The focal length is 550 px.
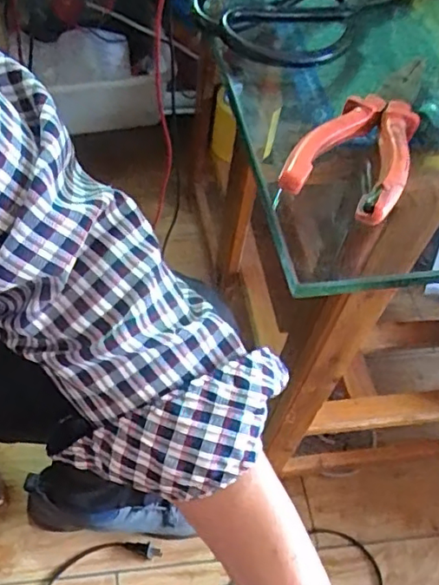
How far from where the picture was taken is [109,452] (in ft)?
1.048

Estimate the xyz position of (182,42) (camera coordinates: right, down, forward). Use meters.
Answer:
(-0.057, -0.377, 0.838)

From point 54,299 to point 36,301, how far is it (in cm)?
1.2

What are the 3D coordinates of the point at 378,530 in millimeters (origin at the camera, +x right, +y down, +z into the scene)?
(228, 345, 820)

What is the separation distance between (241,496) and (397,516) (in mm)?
617

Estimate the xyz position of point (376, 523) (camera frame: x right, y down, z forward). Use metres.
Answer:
(0.225, 0.337, 0.826)

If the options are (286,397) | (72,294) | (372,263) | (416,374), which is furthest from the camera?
(416,374)

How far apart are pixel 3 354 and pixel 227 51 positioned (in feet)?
0.888

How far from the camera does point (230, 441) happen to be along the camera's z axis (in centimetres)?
30.5

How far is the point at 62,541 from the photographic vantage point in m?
0.754

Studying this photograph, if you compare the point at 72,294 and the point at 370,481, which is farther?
the point at 370,481

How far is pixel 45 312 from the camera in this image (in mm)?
310

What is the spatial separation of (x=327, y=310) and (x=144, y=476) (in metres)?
0.223

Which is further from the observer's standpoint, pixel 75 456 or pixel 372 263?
pixel 372 263

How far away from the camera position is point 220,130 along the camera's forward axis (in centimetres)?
80.0

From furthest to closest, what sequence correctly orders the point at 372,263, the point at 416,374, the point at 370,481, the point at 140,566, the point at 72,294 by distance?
the point at 416,374 → the point at 370,481 → the point at 140,566 → the point at 372,263 → the point at 72,294

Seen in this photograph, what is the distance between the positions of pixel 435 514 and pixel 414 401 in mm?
213

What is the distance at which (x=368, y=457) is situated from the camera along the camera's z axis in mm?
805

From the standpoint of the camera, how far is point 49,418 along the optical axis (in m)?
0.432

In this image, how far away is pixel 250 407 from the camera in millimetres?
313

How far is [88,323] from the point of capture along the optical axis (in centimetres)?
30.5

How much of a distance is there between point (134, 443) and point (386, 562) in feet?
2.088

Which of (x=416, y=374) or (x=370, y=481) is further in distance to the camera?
(x=416, y=374)
